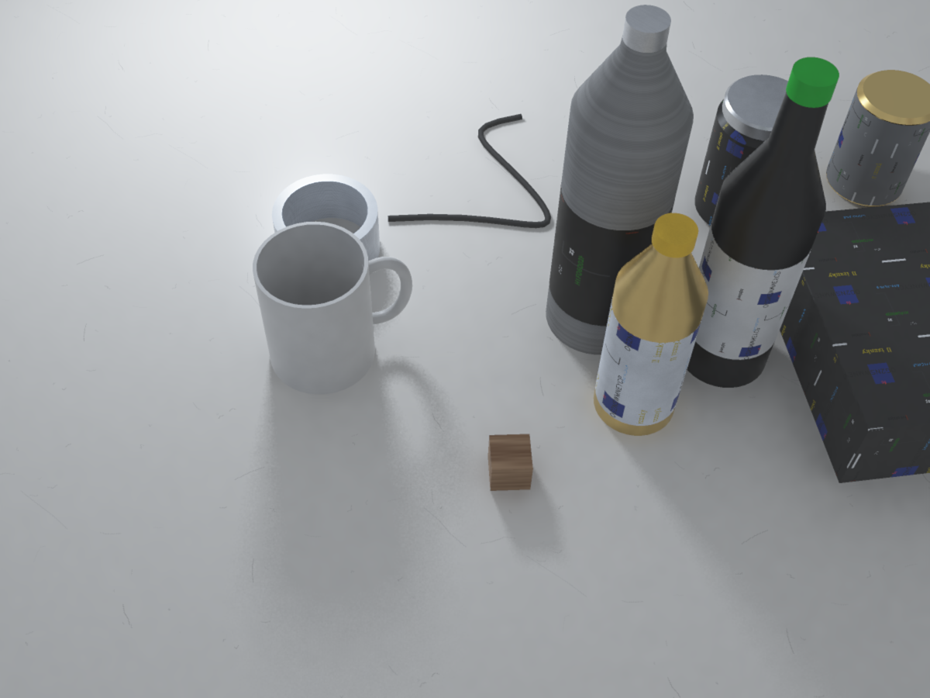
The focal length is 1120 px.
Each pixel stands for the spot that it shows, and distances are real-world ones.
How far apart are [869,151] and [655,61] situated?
0.365m

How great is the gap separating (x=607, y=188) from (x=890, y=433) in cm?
28.0

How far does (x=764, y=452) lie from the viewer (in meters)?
0.900

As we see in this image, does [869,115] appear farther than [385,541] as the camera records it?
Yes

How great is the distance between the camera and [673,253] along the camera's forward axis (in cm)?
75.9

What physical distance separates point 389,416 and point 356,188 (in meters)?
0.222

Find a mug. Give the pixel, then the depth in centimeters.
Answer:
[328, 329], 86.1 centimeters

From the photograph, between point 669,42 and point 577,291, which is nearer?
point 577,291

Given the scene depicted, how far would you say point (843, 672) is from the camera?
791 mm

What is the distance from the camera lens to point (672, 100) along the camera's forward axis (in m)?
0.765

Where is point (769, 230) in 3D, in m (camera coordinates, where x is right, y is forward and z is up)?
(0.215, 0.789, 0.084)

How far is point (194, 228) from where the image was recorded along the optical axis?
1037mm

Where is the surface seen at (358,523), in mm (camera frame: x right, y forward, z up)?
(-82, 855, -134)

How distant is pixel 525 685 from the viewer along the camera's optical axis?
780 millimetres

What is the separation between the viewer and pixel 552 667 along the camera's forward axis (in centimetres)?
78.9

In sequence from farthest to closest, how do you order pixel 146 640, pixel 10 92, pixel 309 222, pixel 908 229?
pixel 10 92
pixel 908 229
pixel 309 222
pixel 146 640

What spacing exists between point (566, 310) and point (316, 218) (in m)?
0.268

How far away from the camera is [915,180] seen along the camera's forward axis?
109.3 cm
